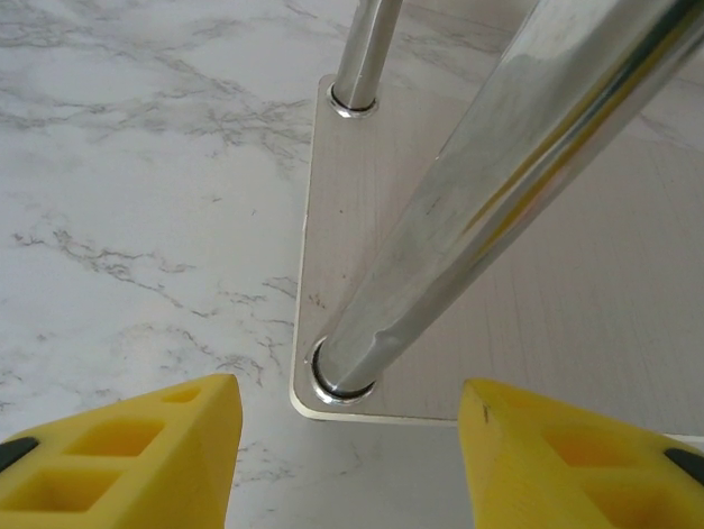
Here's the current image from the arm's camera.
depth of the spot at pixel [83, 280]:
23.9 centimeters.
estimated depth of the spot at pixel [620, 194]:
27.6 centimeters.
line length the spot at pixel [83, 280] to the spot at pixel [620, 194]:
32.3 centimeters.
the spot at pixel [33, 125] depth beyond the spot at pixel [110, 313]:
4.3 centimeters.
